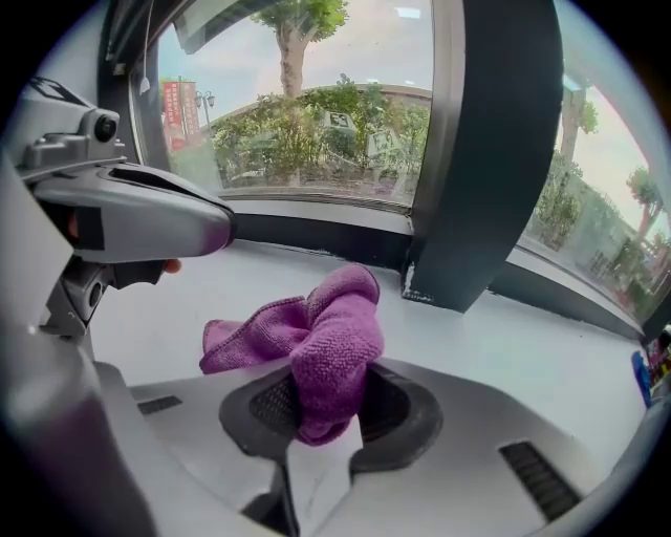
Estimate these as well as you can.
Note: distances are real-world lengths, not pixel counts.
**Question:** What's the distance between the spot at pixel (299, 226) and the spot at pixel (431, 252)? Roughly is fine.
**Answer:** Roughly 15 cm.

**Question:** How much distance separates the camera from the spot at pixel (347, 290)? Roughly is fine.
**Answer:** Close to 12 cm.

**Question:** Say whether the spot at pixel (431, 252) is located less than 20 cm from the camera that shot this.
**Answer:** Yes

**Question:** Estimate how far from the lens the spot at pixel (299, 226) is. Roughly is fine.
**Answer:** Looks like 19 cm.

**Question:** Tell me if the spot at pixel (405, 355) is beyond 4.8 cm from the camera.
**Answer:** Yes

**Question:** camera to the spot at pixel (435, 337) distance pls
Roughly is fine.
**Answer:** The depth is 13 cm.

